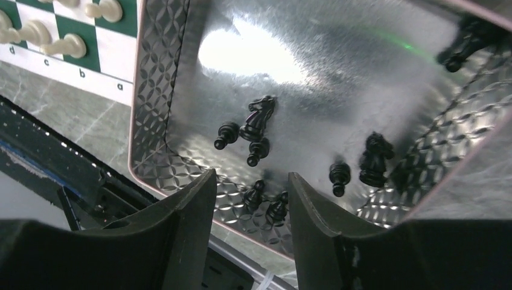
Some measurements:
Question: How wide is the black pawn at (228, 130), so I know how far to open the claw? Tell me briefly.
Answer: About 15 mm across.

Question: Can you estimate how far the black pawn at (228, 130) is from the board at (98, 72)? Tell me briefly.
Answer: Roughly 121 mm.

